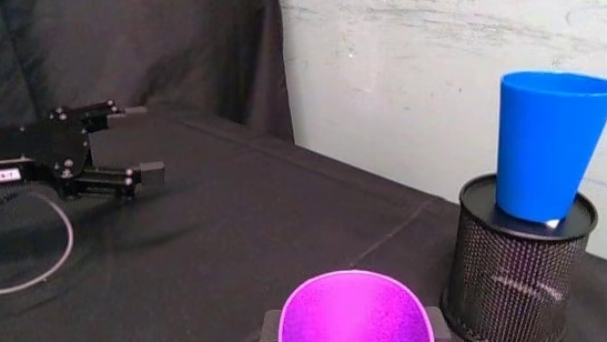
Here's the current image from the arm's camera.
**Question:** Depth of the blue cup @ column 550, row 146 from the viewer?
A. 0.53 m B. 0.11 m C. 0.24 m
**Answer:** C. 0.24 m

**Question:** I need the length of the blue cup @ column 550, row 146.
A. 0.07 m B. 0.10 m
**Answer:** B. 0.10 m

